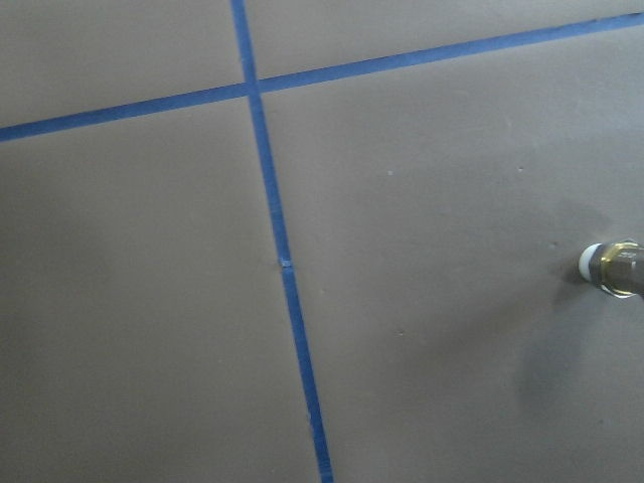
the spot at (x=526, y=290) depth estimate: 14.3 inches
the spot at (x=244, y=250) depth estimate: 13.9 inches
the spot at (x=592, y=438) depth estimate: 14.5 inches
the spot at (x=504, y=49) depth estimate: 13.9 inches
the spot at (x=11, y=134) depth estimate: 13.5 inches
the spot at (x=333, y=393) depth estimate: 14.2 inches
